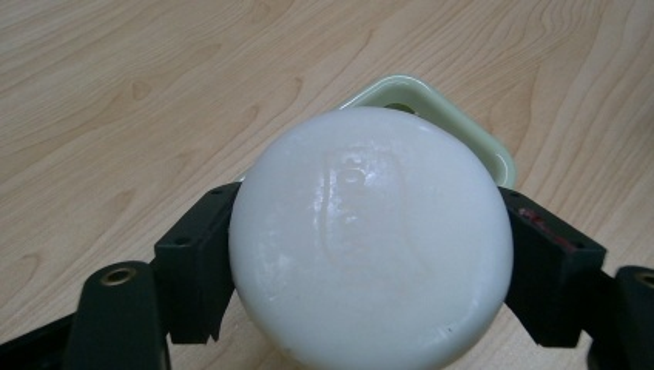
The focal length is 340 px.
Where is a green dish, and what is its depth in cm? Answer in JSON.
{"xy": [486, 145], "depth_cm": 15.7}
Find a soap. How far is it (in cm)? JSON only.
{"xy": [370, 238], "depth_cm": 6.9}
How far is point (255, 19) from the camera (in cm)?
23.2
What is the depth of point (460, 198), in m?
0.073
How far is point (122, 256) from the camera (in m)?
0.162
